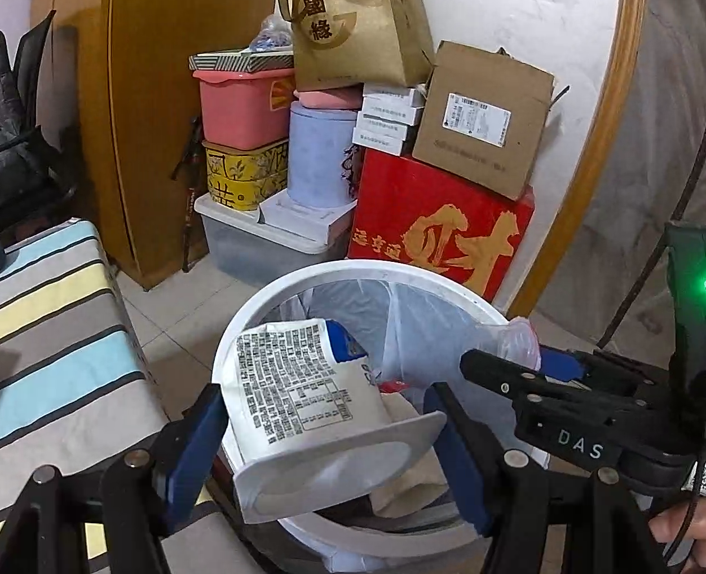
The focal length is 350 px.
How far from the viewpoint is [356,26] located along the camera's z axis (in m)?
0.523

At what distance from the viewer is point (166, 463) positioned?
0.067 metres

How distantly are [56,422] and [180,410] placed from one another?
61.0 cm

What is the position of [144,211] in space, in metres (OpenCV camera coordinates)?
(-0.545, -0.206, 0.783)

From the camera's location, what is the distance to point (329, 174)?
801 mm

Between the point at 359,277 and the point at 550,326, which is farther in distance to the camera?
the point at 550,326

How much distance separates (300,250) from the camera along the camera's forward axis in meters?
0.810

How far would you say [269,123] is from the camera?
769mm

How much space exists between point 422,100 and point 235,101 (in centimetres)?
41.4

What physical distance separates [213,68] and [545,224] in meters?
0.883

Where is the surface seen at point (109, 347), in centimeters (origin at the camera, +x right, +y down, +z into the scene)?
(-17.5, 4.3, 20.3)

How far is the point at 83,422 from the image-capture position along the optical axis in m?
0.156

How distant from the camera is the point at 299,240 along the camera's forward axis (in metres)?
0.813

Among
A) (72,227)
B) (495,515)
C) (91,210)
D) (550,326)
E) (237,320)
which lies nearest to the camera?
(495,515)

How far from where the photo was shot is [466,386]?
0.296m

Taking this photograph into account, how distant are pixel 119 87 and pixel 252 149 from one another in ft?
1.211

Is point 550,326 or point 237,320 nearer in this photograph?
point 237,320

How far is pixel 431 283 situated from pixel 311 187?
1.959 ft

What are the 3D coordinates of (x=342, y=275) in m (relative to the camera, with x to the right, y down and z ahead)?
(-0.009, -0.010, 0.302)

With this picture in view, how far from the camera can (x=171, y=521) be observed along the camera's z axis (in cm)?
5.7

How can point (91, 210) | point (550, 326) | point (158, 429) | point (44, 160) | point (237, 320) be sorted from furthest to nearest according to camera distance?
point (550, 326)
point (91, 210)
point (44, 160)
point (237, 320)
point (158, 429)

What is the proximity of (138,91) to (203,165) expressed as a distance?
305mm

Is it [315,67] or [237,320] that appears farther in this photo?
[315,67]
